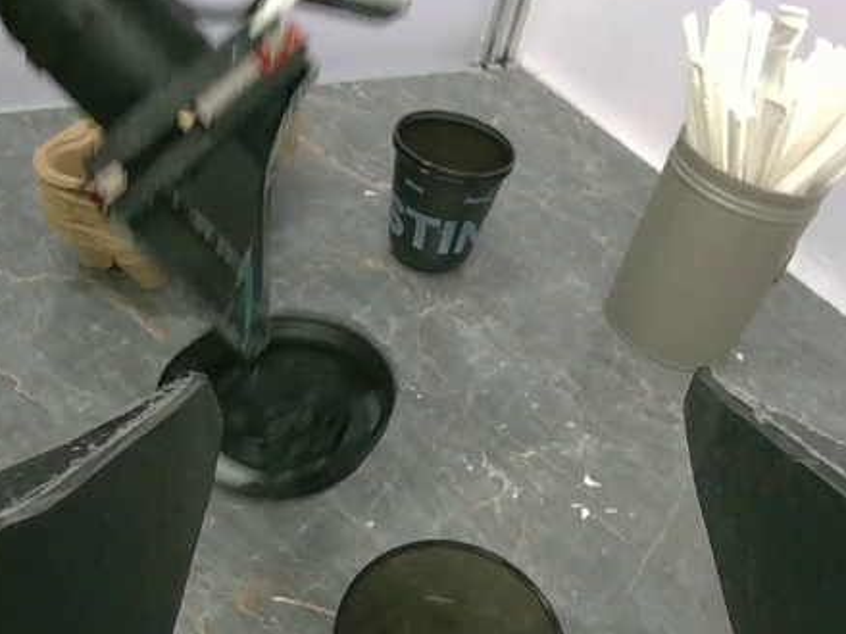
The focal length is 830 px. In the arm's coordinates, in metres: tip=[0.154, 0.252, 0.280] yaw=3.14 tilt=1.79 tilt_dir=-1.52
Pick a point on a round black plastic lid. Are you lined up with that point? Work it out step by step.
Round black plastic lid: at (308, 398)
Spot straight below the gripper: below the picture
Offset right in the picture ≈ -0.027 m
Offset up in the picture ≈ 0.136 m
Picture right, in the arm's axes = (cos(yaw), sin(yaw)) = (cos(3.14), sin(3.14)) = (-1.000, 0.002)
Picture up, in the arm's axes = (-sin(yaw), cos(yaw)) = (-0.002, -1.000)
Move = offset right * picture right + offset up * picture up = -0.027 * (-1.000, 0.002) + 0.136 * (-0.002, -1.000) = (0.027, -0.136) m
Goal = tip + move = (0.154, 0.252) + (0.027, -0.136) = (0.181, 0.116) m
Length of the move = sqrt(0.027^2 + (-0.136)^2) = 0.139 m
Lined up (within 0.02 m)? 0.139 >= 0.02, so no
